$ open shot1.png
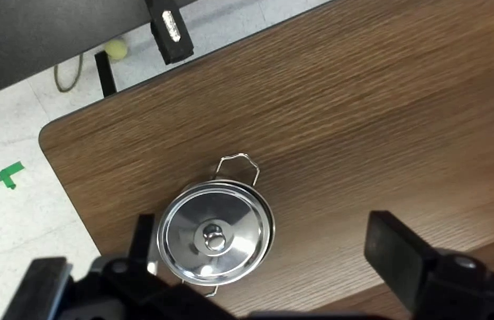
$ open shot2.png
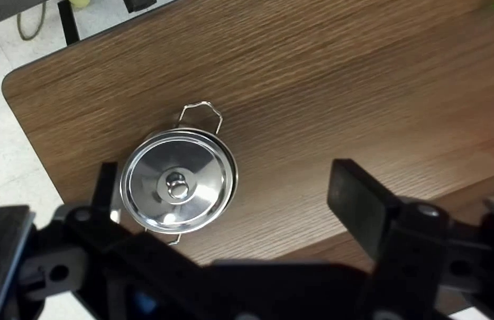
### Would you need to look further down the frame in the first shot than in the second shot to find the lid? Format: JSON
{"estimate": "yes"}

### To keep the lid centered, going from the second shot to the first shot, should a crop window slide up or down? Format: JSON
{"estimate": "down"}

